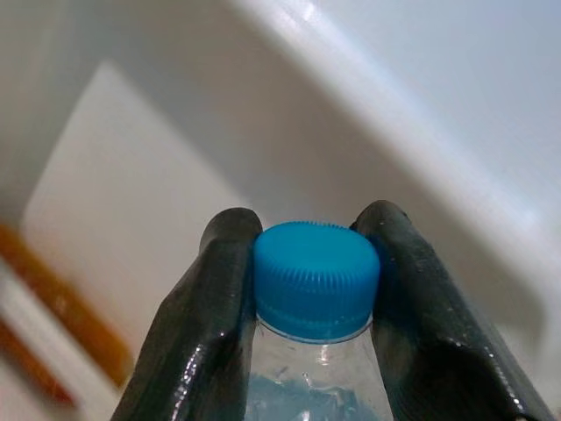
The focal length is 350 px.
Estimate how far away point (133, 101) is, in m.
0.247
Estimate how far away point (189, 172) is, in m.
0.239
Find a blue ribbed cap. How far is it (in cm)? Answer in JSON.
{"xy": [316, 269], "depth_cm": 6.9}
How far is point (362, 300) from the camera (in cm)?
7.1
